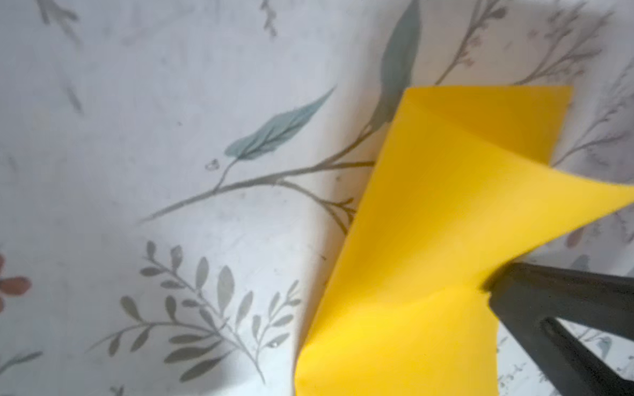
Prompt: Given 12 inches, is the point at (547, 365) nearer the camera than that?
a. Yes b. No
Response: a

Prompt: distance camera the point at (556, 302)
a. 11.3 inches b. 5.3 inches
Response: b

Prompt: How far into the scene is the point at (200, 76), counting from the camera?
a. 2.8 inches b. 5.1 inches c. 1.5 inches
Response: a

Prompt: distance from camera to the point at (108, 215)?
a. 0.9 inches b. 2.6 inches c. 1.5 inches
Response: b

Prompt: please estimate depth for the point at (190, 86)
a. 1.8 inches b. 2.7 inches
Response: b

Prompt: The point at (312, 21) — depth?
a. 3.2 inches b. 5.9 inches c. 20.0 inches d. 10.9 inches
Response: a

Prompt: What's the spatial distance between the point at (312, 21) and the point at (200, 76)?
a. 2.1 inches b. 1.1 inches
Response: b

